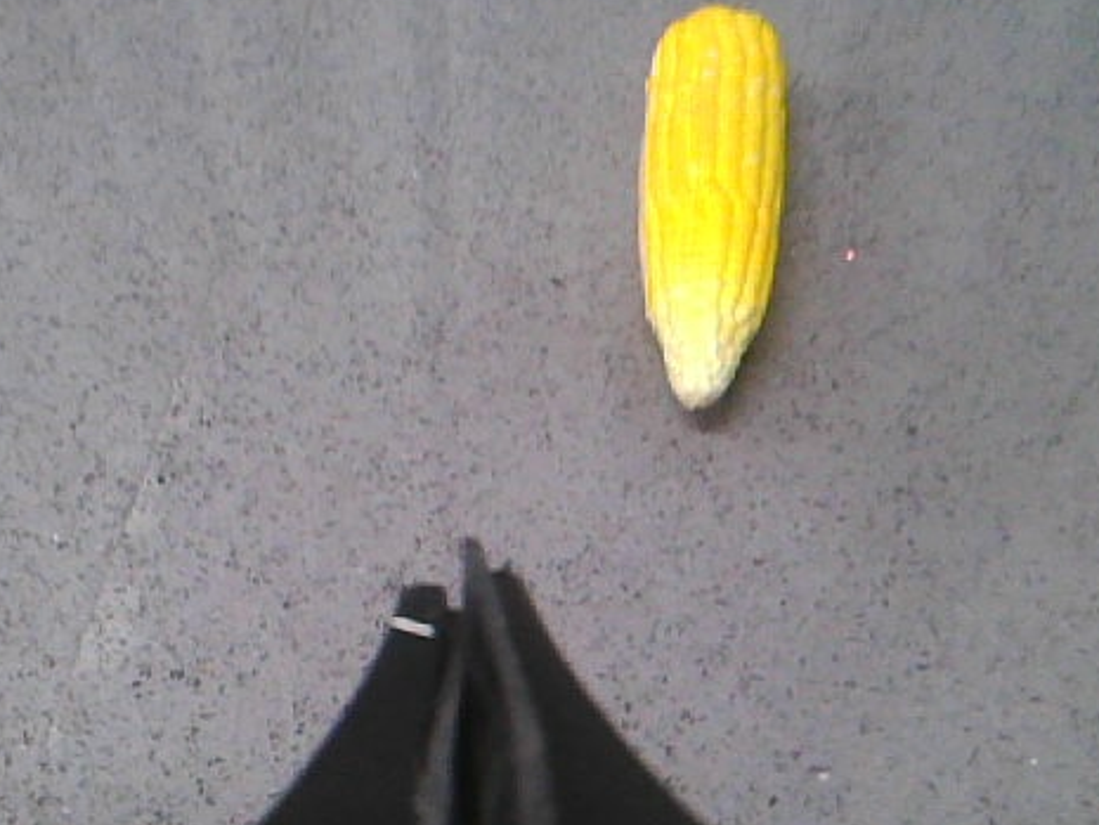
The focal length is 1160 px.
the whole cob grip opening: 48 mm
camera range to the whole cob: 385 mm
